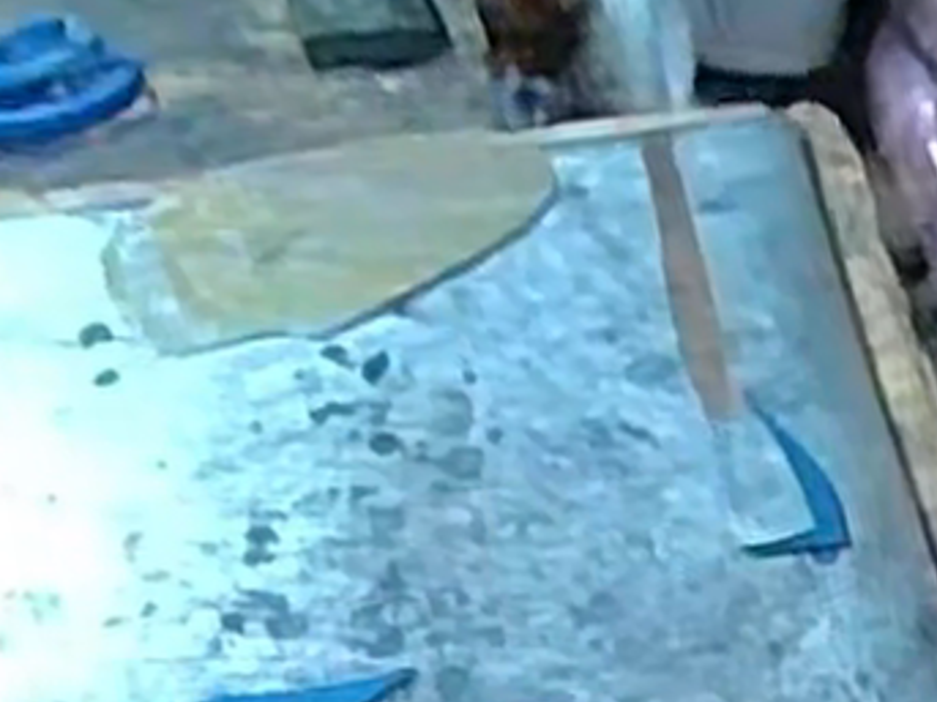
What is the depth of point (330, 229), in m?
0.665
